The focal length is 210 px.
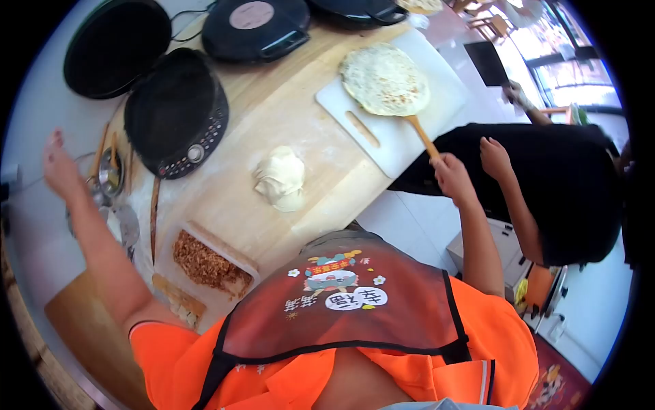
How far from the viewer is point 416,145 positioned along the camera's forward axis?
0.48 meters

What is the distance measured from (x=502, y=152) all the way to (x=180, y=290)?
3.165ft

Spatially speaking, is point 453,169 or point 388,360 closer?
point 388,360

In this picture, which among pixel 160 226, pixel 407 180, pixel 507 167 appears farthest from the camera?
pixel 407 180

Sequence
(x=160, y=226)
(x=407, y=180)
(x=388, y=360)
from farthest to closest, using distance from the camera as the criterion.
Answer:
(x=407, y=180) → (x=160, y=226) → (x=388, y=360)

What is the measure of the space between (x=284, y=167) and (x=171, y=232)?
354 millimetres

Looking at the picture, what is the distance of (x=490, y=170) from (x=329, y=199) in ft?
1.46

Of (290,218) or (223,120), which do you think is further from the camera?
(290,218)

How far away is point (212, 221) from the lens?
1.627ft

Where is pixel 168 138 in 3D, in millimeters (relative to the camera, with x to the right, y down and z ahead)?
(-380, -193, 401)

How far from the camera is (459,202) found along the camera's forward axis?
358mm

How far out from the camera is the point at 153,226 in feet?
1.54

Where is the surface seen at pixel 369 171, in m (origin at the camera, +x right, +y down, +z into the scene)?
(0.126, -0.109, 0.508)

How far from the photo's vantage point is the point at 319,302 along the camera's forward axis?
233mm

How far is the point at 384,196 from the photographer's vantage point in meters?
1.45

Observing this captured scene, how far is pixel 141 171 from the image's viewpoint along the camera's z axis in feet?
1.42

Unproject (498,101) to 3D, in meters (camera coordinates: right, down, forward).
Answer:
(0.614, -0.386, 0.433)

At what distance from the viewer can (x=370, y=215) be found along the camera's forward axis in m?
1.37

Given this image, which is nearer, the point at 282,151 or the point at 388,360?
the point at 388,360

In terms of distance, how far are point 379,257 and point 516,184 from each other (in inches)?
16.59

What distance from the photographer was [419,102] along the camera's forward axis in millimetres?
437

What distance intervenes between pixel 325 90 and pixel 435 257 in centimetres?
142.0

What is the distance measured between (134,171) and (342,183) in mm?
619
